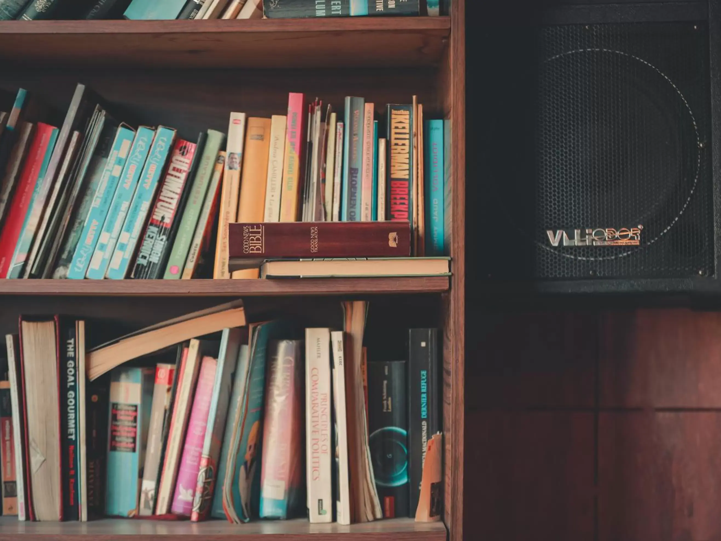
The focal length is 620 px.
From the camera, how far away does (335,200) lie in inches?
40.5

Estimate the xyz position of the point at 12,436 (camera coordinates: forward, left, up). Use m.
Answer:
(1.06, 0.59, -0.28)

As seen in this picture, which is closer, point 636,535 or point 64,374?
point 64,374

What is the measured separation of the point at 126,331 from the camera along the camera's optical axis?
1.20 metres

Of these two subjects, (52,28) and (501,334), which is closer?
(52,28)

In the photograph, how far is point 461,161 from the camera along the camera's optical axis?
3.06 feet

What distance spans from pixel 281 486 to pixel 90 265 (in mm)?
475

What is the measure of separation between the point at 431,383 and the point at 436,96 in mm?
524

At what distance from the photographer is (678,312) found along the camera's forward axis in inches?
48.8

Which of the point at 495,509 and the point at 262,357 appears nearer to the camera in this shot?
the point at 262,357

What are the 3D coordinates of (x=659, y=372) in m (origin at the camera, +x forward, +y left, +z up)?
(1.24, -0.60, -0.20)

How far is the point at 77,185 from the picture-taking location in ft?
3.40

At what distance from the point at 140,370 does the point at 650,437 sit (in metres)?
0.98

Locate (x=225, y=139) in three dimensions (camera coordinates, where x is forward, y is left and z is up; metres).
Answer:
(1.12, 0.24, 0.23)

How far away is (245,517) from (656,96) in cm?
92

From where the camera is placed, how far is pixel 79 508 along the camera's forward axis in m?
1.02

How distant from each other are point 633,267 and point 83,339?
893 mm

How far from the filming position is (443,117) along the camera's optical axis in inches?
42.2

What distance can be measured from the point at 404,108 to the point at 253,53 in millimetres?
289

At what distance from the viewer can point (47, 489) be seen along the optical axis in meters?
1.01

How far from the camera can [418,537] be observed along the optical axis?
930 millimetres
